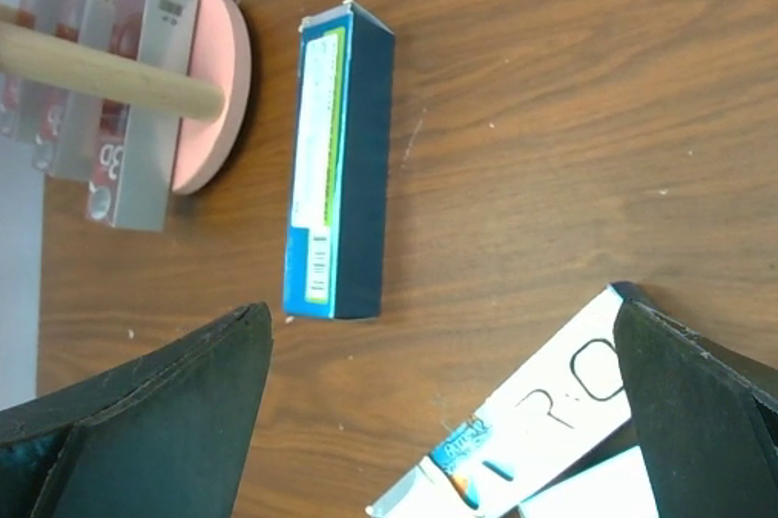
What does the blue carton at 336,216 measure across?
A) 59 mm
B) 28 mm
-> A)
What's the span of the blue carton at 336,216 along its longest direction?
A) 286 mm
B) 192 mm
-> B)
